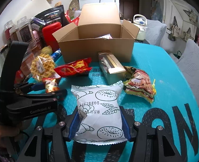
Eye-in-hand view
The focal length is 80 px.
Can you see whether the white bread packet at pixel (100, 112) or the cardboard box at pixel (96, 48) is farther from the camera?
The cardboard box
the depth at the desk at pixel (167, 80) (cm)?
19.6 cm
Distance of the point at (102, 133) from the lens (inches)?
2.8 in
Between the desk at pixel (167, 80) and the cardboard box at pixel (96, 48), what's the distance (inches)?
9.7 in
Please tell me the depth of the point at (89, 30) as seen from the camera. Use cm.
38.3 cm
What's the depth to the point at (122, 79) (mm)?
176 mm
